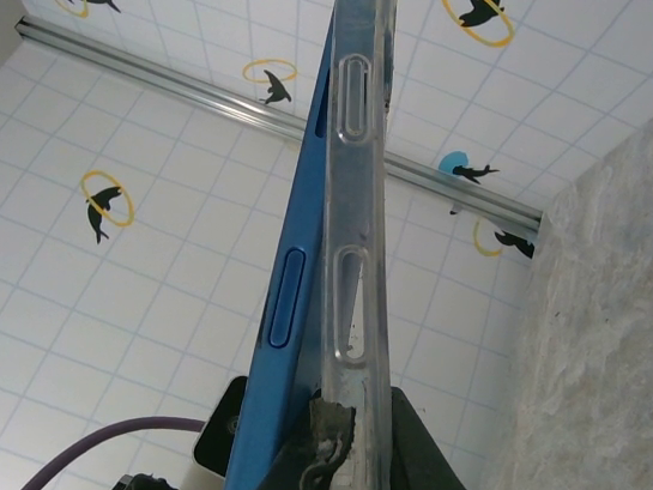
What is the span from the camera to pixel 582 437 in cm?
42.8

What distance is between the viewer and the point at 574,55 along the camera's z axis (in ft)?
1.66

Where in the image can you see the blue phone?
(291, 314)

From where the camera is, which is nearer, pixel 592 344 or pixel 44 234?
pixel 592 344

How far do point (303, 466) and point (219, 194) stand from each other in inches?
29.36

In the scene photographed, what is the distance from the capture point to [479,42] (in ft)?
1.77

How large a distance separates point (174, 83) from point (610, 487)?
0.82 metres

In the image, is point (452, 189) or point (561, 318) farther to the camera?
point (452, 189)

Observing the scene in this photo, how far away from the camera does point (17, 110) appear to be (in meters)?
0.79

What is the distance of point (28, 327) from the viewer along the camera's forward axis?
686 mm

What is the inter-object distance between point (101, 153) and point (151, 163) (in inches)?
3.24

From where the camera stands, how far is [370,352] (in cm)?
7.5

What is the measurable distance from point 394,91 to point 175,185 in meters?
0.38

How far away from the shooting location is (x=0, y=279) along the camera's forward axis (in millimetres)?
705

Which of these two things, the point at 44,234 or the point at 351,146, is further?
the point at 44,234

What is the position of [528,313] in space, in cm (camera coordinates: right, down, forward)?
(28.8, 9.7, 65.3)

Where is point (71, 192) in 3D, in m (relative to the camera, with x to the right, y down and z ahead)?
(-0.404, -0.084, 0.758)

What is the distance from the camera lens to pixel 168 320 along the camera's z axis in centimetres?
70.8
